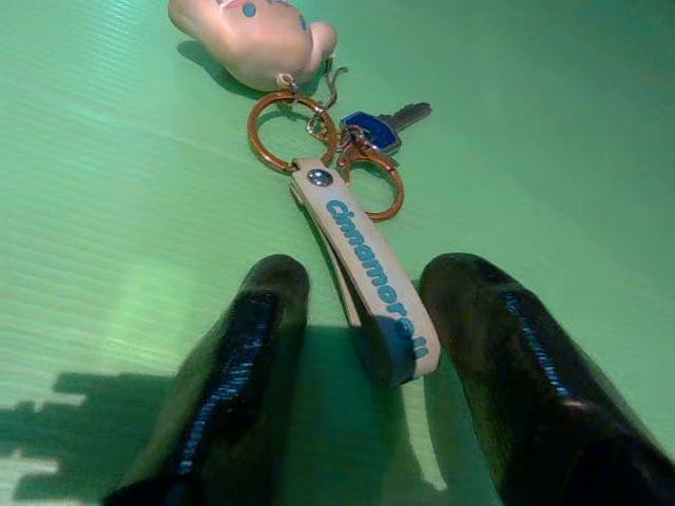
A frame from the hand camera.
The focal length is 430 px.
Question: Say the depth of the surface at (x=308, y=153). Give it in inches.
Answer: 5.7

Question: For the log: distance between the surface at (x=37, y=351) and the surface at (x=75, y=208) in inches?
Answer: 1.6

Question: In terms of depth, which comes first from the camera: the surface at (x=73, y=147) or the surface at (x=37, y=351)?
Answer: surface at (x=37, y=351)

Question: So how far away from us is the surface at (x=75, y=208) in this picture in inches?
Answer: 4.4

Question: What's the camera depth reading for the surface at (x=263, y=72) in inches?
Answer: 5.4

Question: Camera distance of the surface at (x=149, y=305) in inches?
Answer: 4.1

